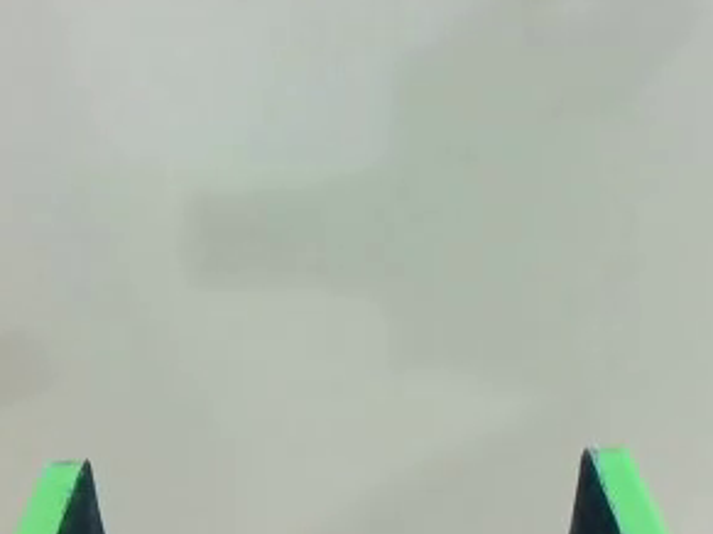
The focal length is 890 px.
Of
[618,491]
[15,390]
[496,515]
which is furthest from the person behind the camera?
[496,515]

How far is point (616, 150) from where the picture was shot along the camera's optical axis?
0.921 feet

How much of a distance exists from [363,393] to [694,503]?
0.142 metres

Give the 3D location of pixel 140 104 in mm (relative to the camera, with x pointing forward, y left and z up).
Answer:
(267, 67, 50)

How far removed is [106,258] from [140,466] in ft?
0.255

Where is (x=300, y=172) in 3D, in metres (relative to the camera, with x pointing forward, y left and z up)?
(0.277, 0.018, 0.029)

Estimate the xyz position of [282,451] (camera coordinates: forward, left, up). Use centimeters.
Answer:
(30.6, 2.5, -6.5)

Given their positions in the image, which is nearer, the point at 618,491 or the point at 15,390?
the point at 618,491

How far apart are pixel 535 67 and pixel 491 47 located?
1.6cm

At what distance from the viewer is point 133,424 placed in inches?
11.81

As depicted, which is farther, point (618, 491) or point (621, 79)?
point (621, 79)

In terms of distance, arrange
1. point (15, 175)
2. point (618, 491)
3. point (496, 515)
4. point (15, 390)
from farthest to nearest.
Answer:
point (496, 515)
point (15, 390)
point (15, 175)
point (618, 491)

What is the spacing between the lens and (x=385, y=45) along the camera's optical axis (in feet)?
0.874

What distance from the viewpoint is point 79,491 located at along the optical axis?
127 millimetres

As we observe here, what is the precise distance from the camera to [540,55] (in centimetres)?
27.0

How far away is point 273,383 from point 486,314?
75mm

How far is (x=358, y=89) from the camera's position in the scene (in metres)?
0.270

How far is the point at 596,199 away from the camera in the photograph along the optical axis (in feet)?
0.936

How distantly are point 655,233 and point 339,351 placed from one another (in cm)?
11.4

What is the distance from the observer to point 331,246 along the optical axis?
0.934ft

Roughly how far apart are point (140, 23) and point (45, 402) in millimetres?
134

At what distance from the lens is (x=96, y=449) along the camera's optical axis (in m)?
0.302
